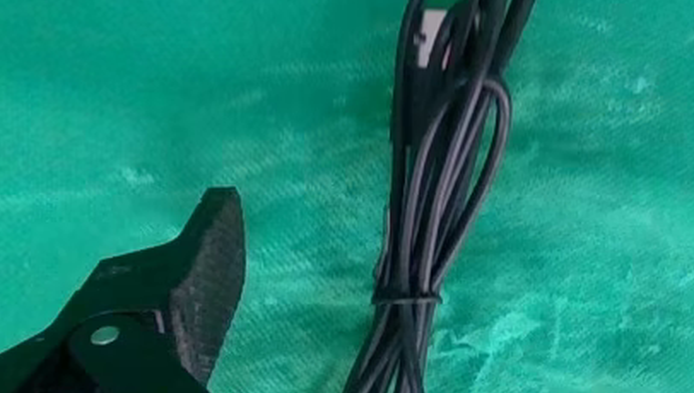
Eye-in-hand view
Question: From where this photo was taken, how far away is the point at (481, 269)? In inches, please. Leave out the unit.
Answer: 6.9

Question: From where this photo was taken, how far away is the point at (414, 340)? In inches, please. Leave out the unit.
Answer: 6.5

Question: From where this photo was taken, how far away is the point at (428, 257)? In inches, please. Leave out the unit.
Answer: 6.3

Question: From where this photo was taken, how far away is the point at (194, 178)? In inches, please. Leave out the unit.
Answer: 6.6

Question: From where this photo was taken, how far away is the point at (494, 380)? In inches, please. Leave out the unit.
Answer: 7.2

Question: From where this photo was taken, how far away is the point at (163, 45)? In inches, please. Leave out the unit.
Answer: 6.3

Question: How far is the point at (494, 380) located from the point at (563, 376)? In inches, please. Leave out the unit.
Answer: 0.7

